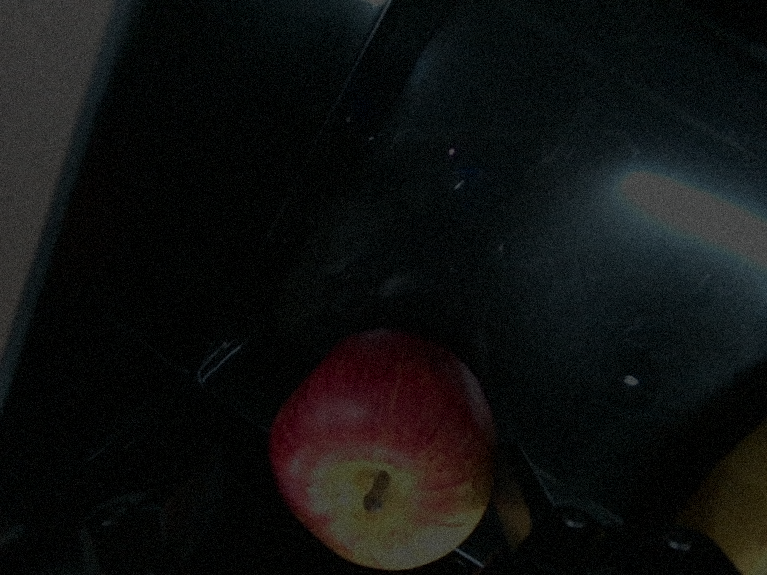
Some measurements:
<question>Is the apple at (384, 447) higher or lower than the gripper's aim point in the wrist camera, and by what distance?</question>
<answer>Up 0.9 inches.</answer>
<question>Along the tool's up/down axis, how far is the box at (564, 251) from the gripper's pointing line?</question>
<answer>Up 3.0 inches.</answer>
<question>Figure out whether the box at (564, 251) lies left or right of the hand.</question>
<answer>Right.</answer>
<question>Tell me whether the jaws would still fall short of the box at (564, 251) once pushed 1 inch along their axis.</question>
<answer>Nope.</answer>
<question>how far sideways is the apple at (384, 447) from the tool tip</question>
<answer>Right 0.4 inches.</answer>
